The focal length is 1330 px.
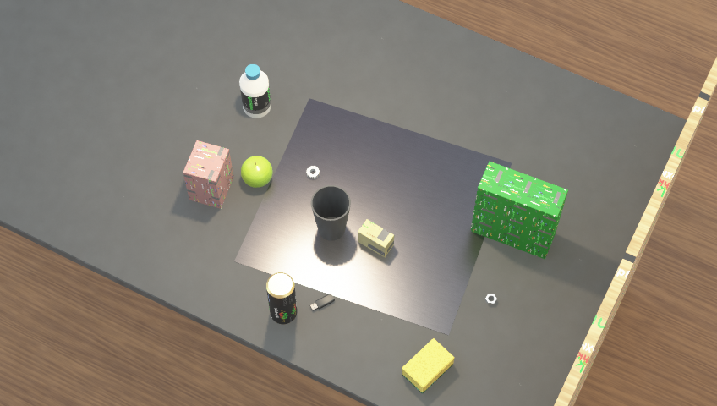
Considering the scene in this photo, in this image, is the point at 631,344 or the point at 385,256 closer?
the point at 385,256

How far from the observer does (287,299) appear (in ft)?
8.175

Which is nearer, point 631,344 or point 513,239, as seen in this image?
point 513,239

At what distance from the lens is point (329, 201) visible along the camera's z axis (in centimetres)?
265.2

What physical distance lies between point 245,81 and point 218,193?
0.796 feet

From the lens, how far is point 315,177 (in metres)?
2.740

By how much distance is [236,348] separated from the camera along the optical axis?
3488 millimetres

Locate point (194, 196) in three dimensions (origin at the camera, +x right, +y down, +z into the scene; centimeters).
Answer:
(-33.1, -1.3, 269.9)

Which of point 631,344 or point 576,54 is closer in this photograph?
point 631,344

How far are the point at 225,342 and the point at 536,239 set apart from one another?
1.169 m

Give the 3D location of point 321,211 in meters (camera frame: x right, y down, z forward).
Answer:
(-0.074, 0.016, 2.666)

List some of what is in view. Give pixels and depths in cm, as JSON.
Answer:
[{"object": "cup", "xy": [331, 211], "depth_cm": 268.0}, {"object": "USB stick", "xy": [322, 302], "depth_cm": 260.8}]

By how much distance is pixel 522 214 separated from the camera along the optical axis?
2542 mm

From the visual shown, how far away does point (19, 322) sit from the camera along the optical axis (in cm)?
352.2

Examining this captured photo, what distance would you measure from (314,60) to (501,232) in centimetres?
58.1

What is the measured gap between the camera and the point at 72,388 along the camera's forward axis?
11.274 feet

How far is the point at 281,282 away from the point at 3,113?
0.767 m

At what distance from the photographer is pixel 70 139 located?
2.788 m
